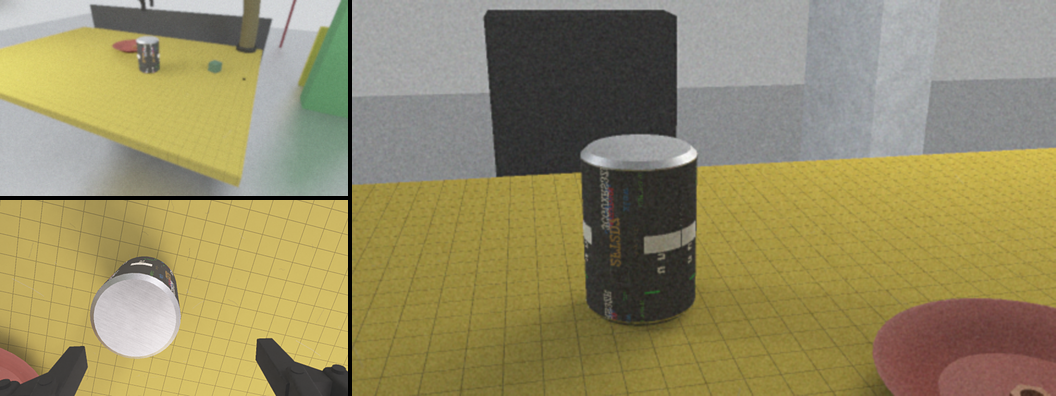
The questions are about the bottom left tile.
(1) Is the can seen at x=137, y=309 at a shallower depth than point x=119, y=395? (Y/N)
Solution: Y.
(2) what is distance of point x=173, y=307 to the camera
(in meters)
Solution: 0.227
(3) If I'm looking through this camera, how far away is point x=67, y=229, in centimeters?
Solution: 31.6
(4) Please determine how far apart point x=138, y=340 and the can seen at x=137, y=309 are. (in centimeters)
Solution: 2.7
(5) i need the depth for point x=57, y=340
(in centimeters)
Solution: 35.1
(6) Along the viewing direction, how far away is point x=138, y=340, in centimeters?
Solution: 23.4
